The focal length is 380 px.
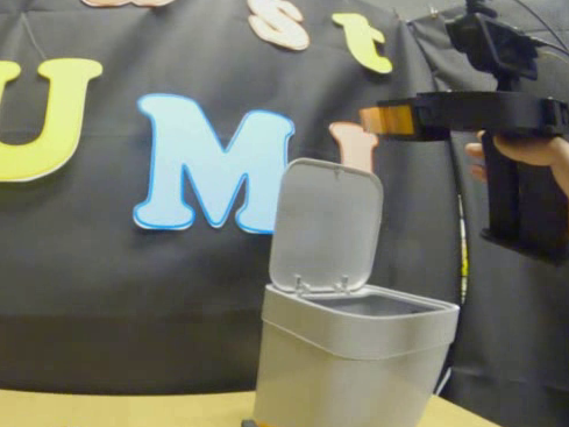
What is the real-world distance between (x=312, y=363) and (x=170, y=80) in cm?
73.5

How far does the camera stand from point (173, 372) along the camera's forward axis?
2.358ft

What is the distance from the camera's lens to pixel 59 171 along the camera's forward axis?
2.096ft

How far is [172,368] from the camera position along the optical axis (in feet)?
2.36

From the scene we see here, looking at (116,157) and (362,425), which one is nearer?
(362,425)

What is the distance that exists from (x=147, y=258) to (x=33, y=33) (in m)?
0.67

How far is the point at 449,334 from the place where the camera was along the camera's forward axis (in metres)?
0.45

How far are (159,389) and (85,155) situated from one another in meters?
0.60

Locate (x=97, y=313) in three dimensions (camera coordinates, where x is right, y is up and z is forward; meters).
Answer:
(-0.368, -0.226, 0.646)

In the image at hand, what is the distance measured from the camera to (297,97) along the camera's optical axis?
99.6cm

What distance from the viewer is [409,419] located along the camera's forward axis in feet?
1.38

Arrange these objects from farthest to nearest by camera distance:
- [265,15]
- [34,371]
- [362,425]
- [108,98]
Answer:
[265,15]
[108,98]
[34,371]
[362,425]

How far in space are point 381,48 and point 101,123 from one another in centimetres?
111.4

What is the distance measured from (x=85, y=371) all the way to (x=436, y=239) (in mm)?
1185

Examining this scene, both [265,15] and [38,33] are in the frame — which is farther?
[265,15]

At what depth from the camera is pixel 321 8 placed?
3.776 ft

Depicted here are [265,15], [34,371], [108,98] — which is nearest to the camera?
[34,371]

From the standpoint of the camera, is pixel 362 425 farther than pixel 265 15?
No

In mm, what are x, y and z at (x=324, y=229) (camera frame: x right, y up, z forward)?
(62, -27, 578)

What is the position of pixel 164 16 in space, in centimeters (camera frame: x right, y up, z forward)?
(-24.7, 59.5, 81.8)

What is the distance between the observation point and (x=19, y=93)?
61.0 cm

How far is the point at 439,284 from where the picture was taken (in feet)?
4.08

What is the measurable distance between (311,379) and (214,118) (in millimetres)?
677
